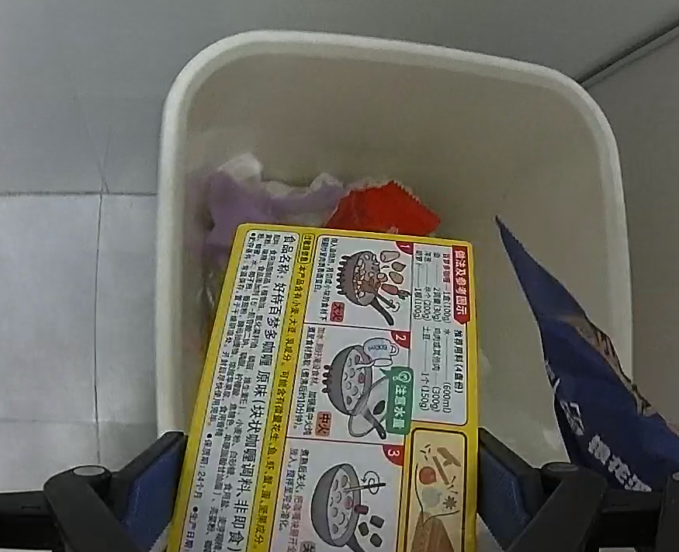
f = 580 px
Is the surface at [348, 8] more in the foreground than the flat yellow curry box near [330, 387]?
(a) Yes
(b) No
b
I want to know how far the white square bin near [602, 154] is from the camera.
(a) 0.154 meters
(b) 0.256 meters
(c) 0.093 meters
(d) 0.423 meters
b
Is the surface at [630, 179] nearer the camera than the surface at [280, 331], or is it the reverse?
(a) the surface at [280, 331]
(b) the surface at [630, 179]
a
What distance separates the flat yellow curry box near [330, 387] from the white square bin near [602, 154]?
(a) 0.365 meters
(b) 0.209 meters
(c) 0.640 meters
b
